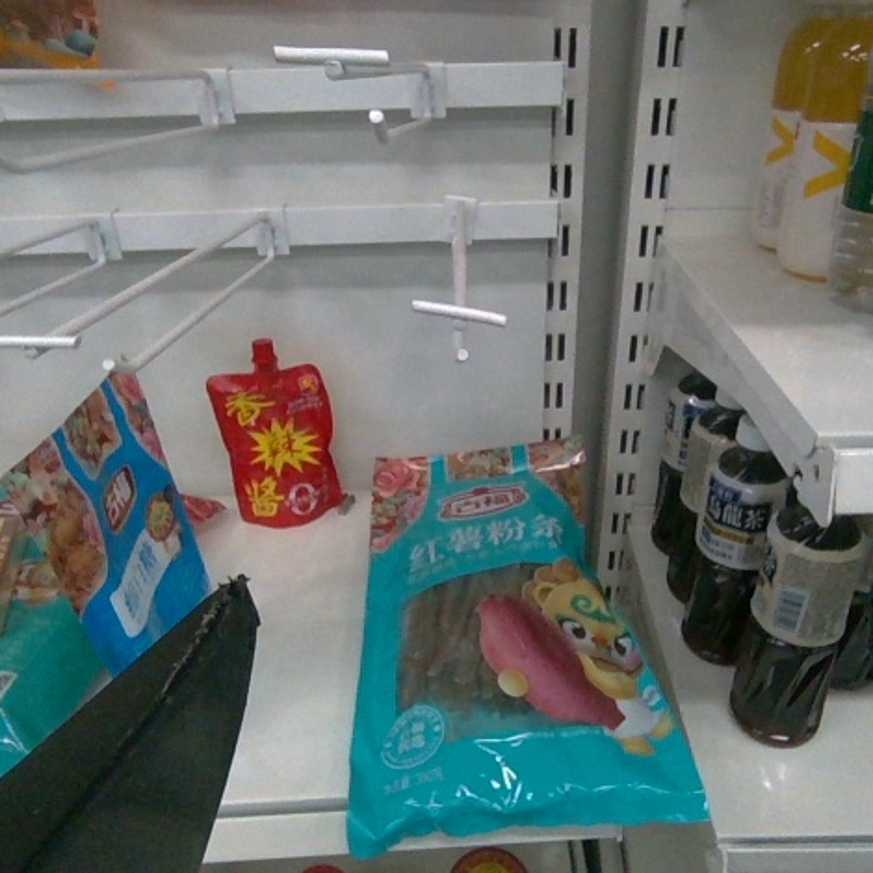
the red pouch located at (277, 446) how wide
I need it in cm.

9.5

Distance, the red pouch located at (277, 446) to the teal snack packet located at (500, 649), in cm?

28.8

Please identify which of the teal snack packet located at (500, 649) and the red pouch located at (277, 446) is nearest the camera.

teal snack packet

